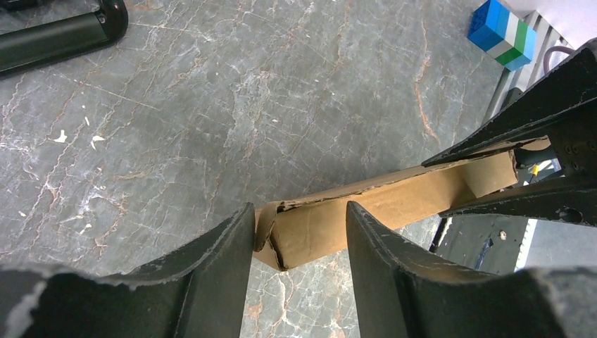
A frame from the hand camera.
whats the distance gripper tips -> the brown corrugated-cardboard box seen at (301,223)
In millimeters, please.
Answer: 11 millimeters
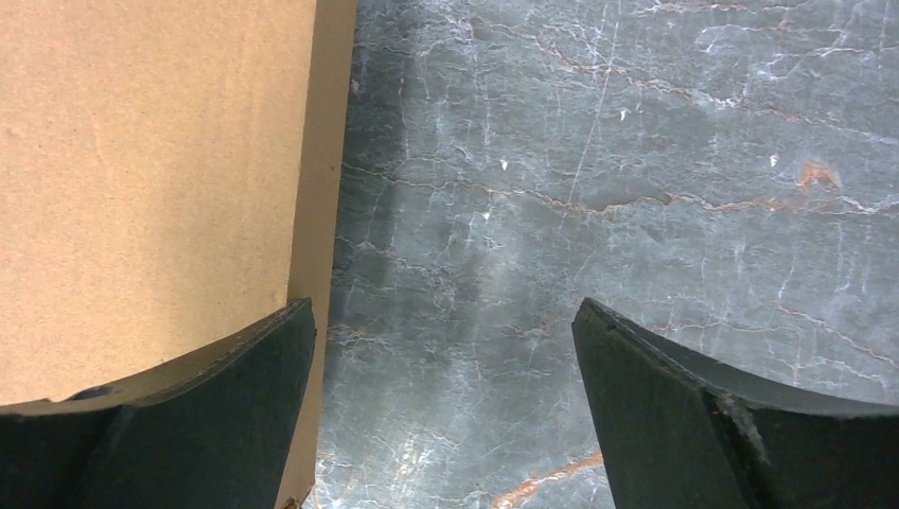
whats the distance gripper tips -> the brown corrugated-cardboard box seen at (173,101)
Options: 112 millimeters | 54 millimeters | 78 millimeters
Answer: 112 millimeters
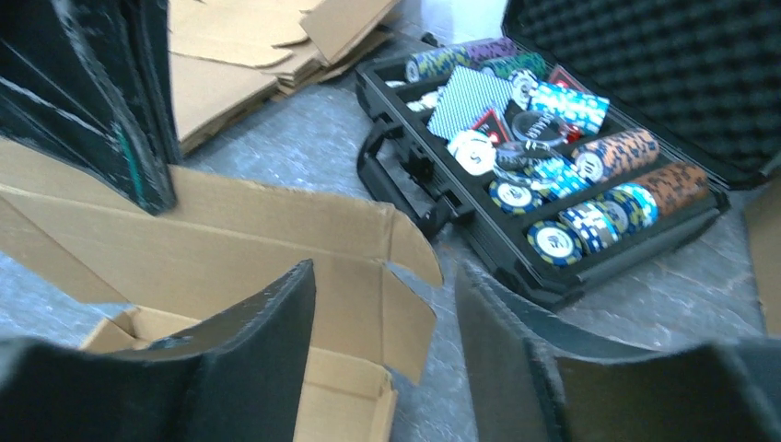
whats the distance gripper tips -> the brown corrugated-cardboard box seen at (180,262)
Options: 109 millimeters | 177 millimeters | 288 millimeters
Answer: 109 millimeters
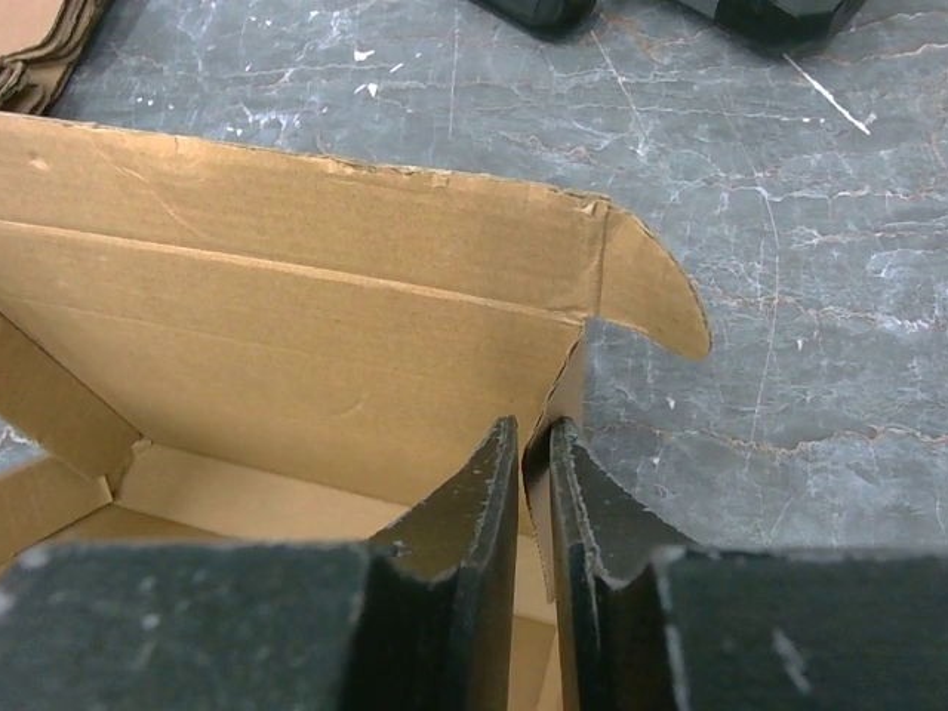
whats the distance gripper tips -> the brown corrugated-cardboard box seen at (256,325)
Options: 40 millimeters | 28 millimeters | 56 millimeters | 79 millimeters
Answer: 79 millimeters
